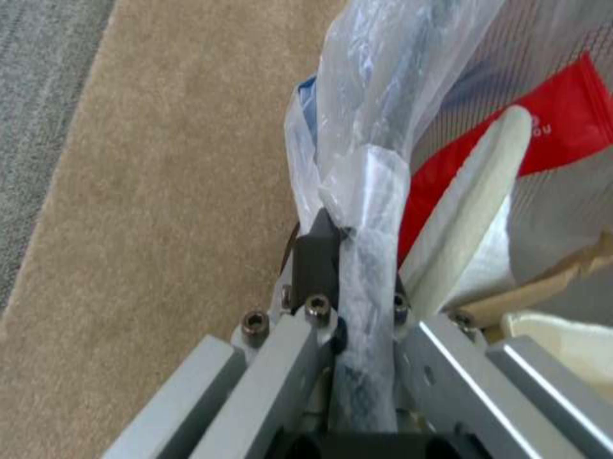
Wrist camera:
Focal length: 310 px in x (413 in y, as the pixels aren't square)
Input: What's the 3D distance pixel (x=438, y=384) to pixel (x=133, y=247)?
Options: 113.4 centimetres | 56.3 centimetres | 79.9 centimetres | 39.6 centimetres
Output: 39.6 centimetres
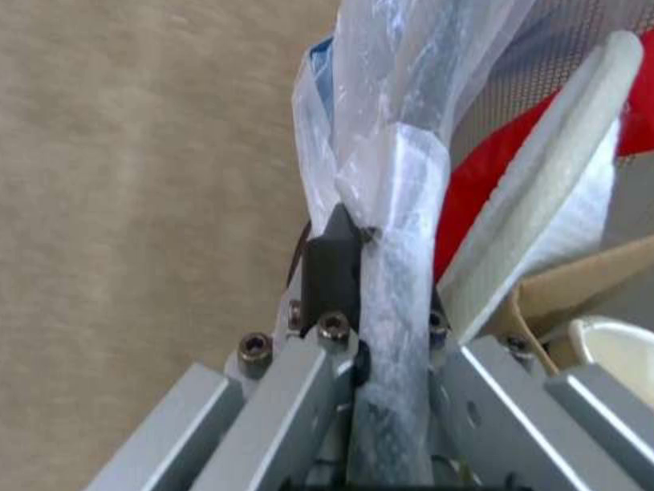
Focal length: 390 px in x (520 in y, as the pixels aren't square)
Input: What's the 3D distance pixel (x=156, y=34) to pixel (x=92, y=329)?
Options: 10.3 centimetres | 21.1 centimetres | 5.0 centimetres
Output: 21.1 centimetres
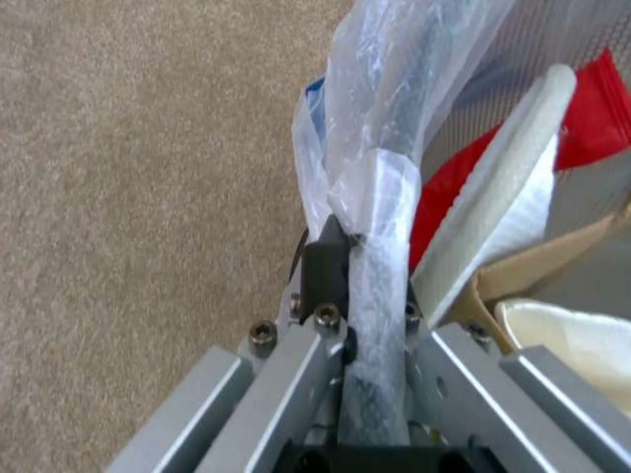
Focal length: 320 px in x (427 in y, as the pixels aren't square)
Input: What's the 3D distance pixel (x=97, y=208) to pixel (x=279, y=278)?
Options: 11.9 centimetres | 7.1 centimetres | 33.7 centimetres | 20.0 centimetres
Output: 20.0 centimetres
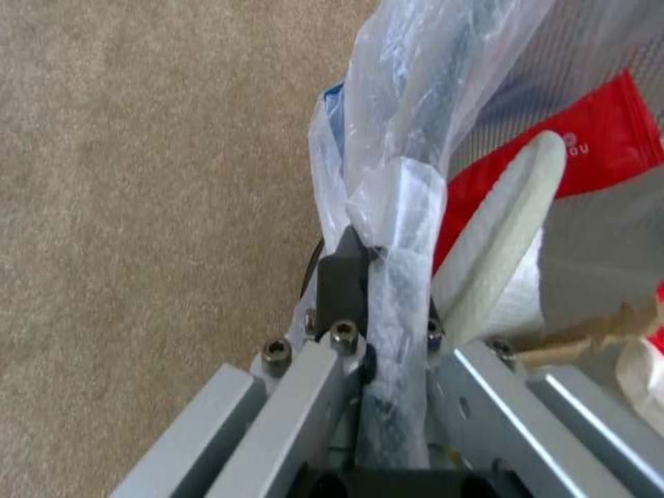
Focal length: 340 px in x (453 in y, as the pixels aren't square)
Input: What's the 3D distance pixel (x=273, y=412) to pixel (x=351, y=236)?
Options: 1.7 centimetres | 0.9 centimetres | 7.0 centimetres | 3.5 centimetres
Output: 7.0 centimetres
